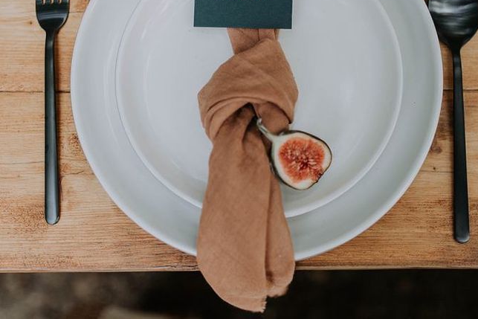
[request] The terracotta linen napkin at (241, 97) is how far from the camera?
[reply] around 19.8 inches
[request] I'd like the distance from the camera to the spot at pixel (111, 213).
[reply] around 21.4 inches
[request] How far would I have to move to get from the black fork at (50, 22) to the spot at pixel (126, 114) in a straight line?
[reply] around 4.0 inches
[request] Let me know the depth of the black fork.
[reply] around 22.2 inches
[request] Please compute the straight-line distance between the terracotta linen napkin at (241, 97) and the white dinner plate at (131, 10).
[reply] around 4.5 inches
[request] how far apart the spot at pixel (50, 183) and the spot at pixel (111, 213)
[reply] around 2.0 inches
